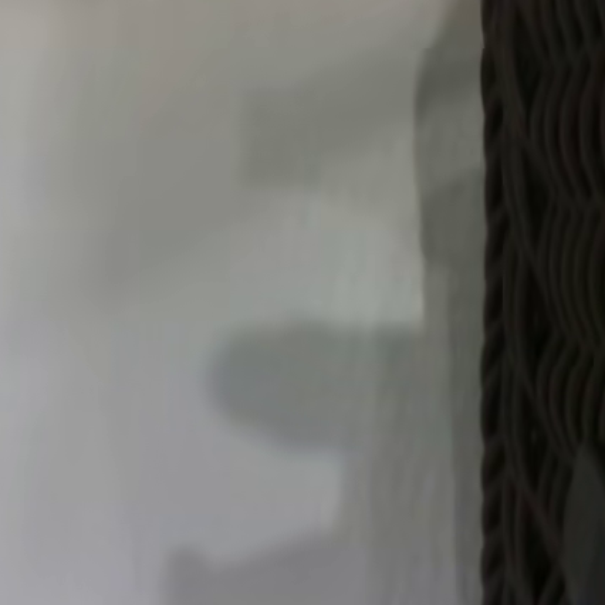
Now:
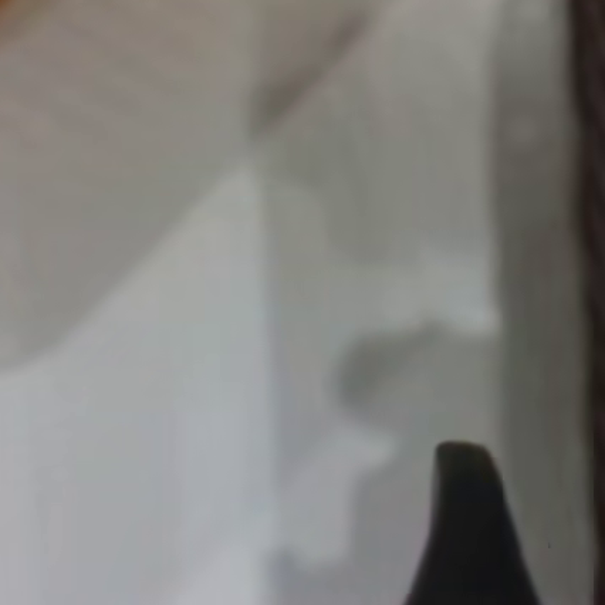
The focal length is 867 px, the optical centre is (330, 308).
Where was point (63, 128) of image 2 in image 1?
out of view
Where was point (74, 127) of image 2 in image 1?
out of view
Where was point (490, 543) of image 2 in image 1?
on the gripper
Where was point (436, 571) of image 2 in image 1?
on the gripper
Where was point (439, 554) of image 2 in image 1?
on the gripper
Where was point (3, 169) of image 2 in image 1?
out of view
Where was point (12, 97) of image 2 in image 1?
out of view
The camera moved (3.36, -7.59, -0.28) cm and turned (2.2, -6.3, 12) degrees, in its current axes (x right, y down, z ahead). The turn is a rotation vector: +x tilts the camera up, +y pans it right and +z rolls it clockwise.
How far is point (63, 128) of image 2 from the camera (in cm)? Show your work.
Match in image 1: out of view, so can't triangulate
Depth ≈ 25.8 cm
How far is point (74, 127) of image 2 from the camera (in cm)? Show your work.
Match in image 1: out of view, so can't triangulate
Depth ≈ 25.8 cm
